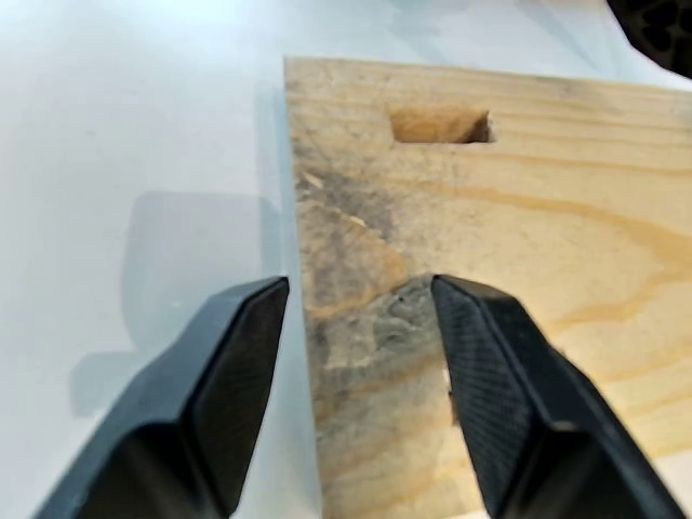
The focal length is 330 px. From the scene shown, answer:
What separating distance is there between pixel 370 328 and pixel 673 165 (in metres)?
0.156

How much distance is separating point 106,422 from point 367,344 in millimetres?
59

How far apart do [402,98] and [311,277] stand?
83mm

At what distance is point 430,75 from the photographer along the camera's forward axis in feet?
0.443

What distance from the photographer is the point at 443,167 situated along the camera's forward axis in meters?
0.119

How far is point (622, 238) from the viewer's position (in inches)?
4.72

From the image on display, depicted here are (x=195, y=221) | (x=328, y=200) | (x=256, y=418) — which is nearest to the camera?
(x=256, y=418)

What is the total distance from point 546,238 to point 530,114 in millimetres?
58

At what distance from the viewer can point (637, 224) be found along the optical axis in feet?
0.407

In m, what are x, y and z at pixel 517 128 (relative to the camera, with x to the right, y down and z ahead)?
(0.066, -0.058, 0.131)

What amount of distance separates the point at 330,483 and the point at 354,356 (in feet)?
0.102

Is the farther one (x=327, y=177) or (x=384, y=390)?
(x=327, y=177)

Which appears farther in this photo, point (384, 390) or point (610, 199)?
point (610, 199)

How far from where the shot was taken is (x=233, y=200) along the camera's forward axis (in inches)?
5.29

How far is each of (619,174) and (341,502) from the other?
6.11 inches

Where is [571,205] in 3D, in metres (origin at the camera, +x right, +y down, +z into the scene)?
(0.081, -0.025, 0.122)

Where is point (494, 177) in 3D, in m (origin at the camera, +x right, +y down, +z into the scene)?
(0.052, -0.035, 0.120)

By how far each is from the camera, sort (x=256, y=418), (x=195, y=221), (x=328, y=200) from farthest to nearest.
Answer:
(x=195, y=221) > (x=328, y=200) > (x=256, y=418)

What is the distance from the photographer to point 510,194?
119 millimetres

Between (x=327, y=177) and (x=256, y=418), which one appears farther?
(x=327, y=177)

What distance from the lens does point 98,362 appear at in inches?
4.19

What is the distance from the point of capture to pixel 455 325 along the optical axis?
3.19 inches

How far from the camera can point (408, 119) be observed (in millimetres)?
131
